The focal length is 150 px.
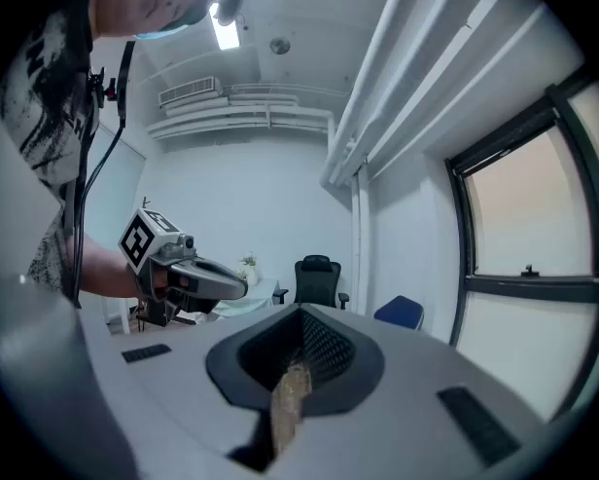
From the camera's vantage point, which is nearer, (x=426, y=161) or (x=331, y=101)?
(x=426, y=161)

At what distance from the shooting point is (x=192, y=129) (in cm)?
151.0

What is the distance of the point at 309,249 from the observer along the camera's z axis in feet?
5.904

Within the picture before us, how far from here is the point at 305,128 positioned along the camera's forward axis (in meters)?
1.636

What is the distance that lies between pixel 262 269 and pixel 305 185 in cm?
120.6

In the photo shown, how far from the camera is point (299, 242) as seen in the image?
1.797 m

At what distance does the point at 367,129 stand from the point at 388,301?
145.8 cm

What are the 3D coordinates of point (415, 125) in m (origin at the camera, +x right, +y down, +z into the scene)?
(0.877, -0.851, 0.743)

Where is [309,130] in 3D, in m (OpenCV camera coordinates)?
(0.157, -1.652, 1.904)

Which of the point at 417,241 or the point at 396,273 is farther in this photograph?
the point at 396,273

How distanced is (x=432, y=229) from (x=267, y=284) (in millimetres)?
1479

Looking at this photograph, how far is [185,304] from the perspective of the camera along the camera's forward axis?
201 mm

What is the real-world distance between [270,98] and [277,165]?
86.9 cm

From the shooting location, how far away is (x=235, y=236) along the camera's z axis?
175.7 cm

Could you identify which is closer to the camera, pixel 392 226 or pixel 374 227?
pixel 392 226

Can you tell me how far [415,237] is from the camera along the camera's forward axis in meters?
0.906

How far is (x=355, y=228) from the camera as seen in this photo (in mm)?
1485

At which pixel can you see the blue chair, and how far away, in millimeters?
(402, 313), 744 millimeters
